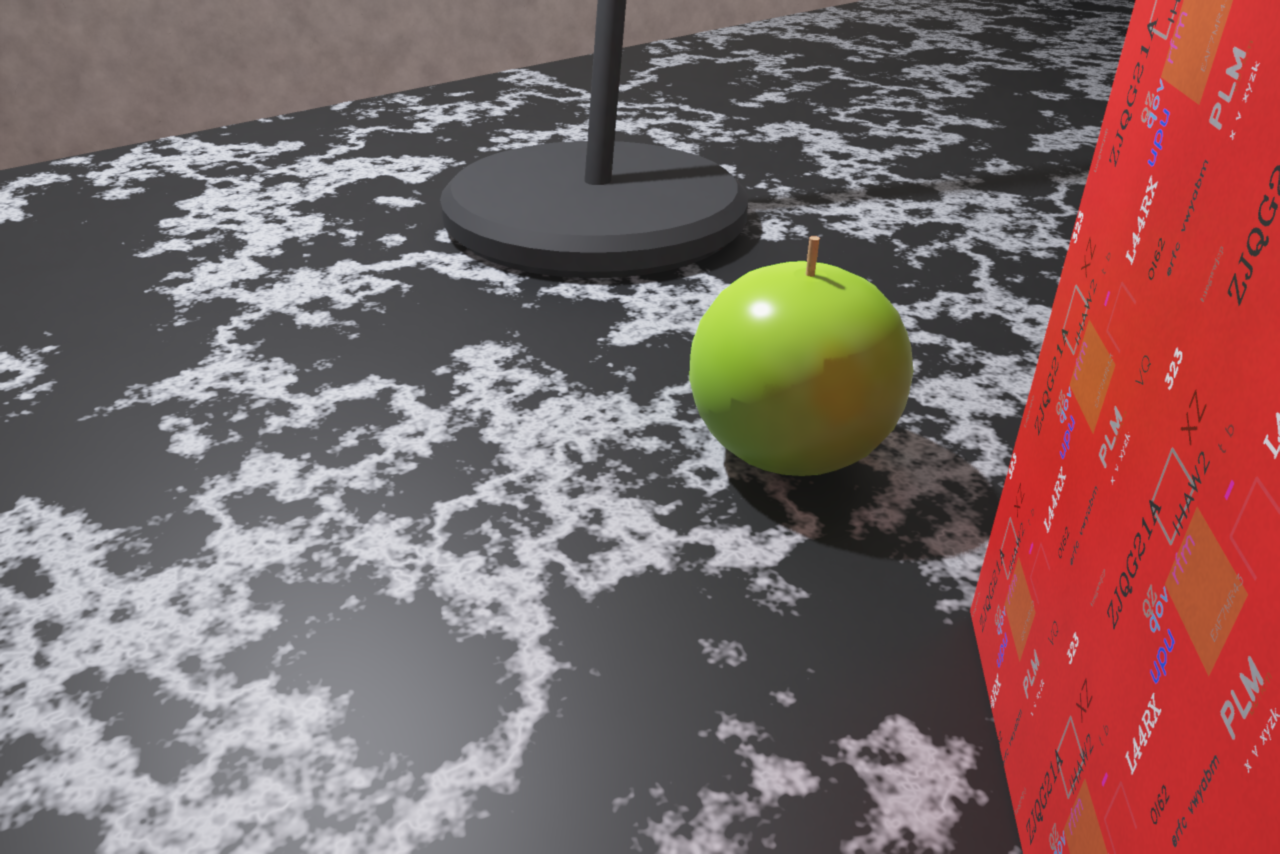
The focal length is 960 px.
the spot at pixel x=82, y=49 depth ... 205 centimeters
the spot at pixel x=571, y=202 depth ... 40 centimeters
the spot at pixel x=475, y=650 depth ... 21 centimeters
